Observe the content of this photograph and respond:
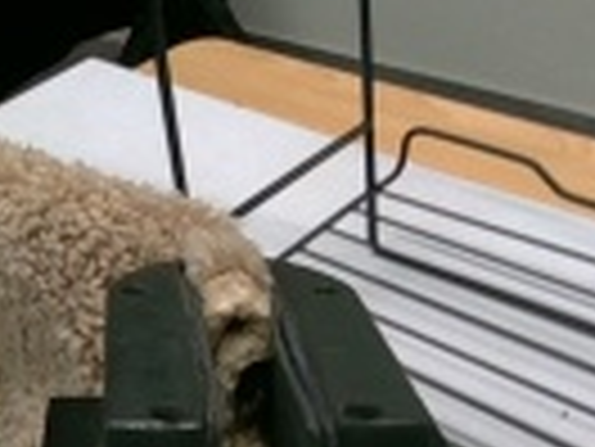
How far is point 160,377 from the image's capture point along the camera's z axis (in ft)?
0.269

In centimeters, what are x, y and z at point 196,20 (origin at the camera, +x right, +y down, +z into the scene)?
(-16.4, -31.7, 155.2)

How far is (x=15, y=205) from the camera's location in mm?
138

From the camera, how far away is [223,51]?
68.0cm

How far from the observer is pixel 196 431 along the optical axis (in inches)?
2.97

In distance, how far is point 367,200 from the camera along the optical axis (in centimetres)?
43.1

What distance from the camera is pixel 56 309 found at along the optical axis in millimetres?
129

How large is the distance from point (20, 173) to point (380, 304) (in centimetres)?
28.0

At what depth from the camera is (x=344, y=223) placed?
1.525 feet

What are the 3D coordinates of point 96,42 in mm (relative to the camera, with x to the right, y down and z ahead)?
(-360, -321, 1731)

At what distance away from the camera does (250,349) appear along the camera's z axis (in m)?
0.097

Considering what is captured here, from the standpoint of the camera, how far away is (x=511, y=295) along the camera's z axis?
41.3 cm

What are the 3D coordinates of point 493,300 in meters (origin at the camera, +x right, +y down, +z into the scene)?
(0.077, 0.031, 0.410)
